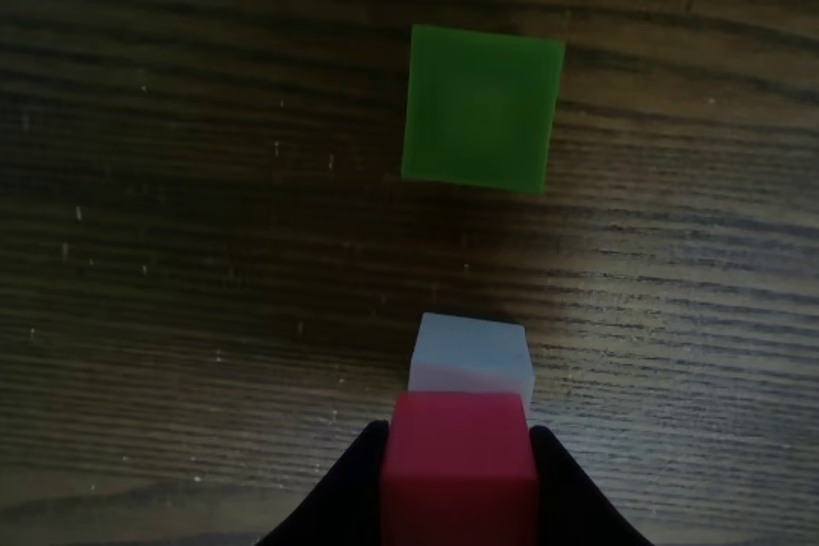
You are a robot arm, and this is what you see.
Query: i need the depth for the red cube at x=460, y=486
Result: 79 mm
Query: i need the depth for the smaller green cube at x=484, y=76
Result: 83 mm
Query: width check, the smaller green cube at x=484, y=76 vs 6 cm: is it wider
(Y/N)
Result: N
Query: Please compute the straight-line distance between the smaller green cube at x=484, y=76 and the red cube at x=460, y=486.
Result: 68 mm
